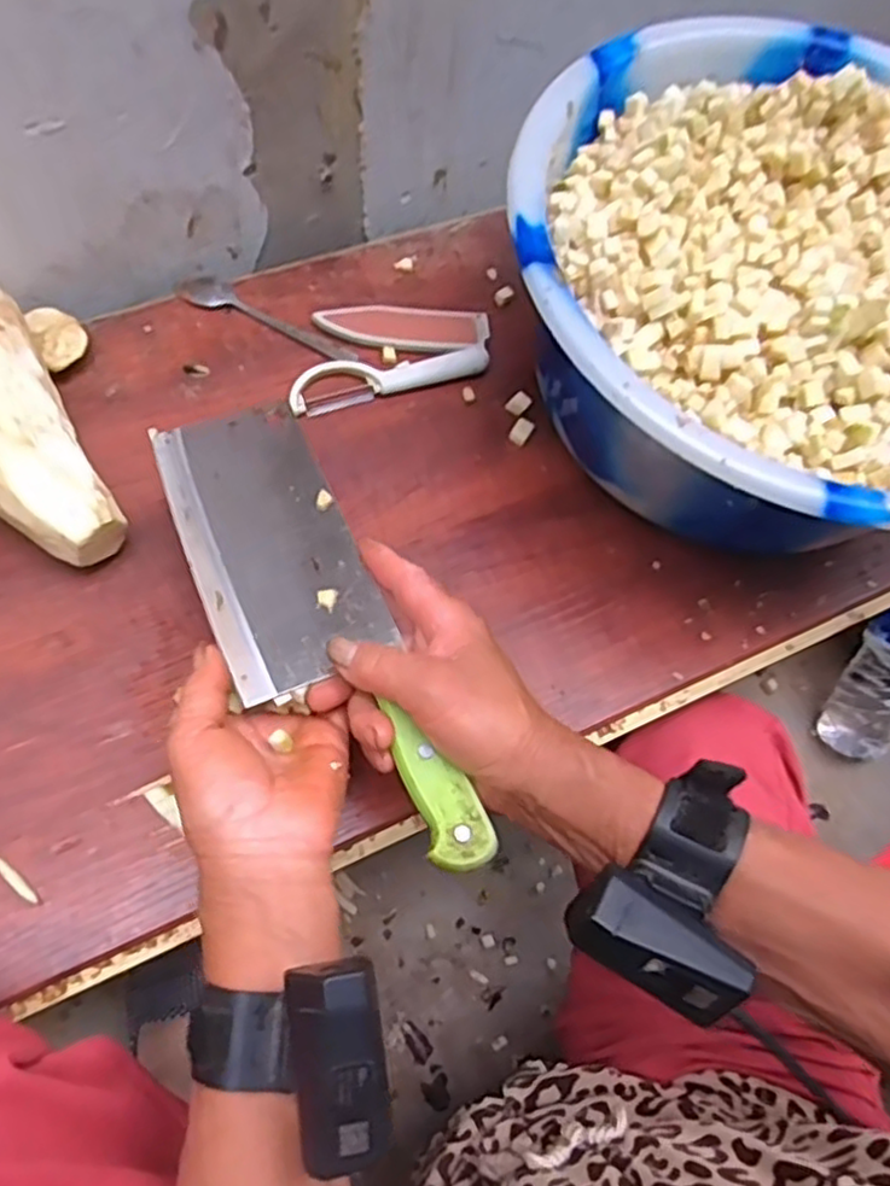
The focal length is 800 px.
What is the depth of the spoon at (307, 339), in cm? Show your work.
Edges: (180, 287), (355, 356)
Physical size across the view: about 12.9 cm
Size in pixels = sqrt((355 - 180)^2 + (356 - 287)^2) = 188 px
Distance = focal length * physical size / size in pixels = 800 * 12.9 / 188 = 54.9 cm
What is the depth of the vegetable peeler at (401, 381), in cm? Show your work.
Edges: (287, 396), (487, 348)
Physical size across the view: about 13.8 cm
Size in pixels = sqrt((487 - 287)^2 + (396 - 348)^2) = 206 px
Distance = focal length * physical size / size in pixels = 800 * 13.8 / 206 = 53.6 cm
